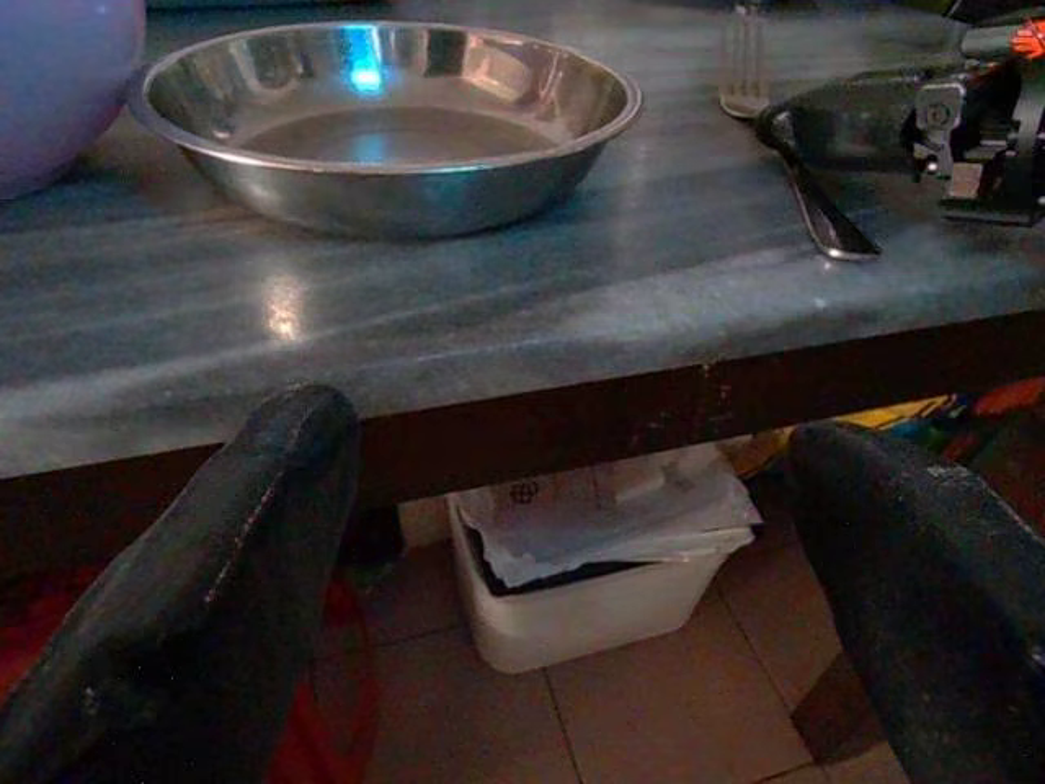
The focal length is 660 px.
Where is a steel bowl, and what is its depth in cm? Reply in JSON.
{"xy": [400, 129], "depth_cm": 24.8}
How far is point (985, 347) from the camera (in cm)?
22.3
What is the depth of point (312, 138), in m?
0.24
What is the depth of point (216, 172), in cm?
18.3
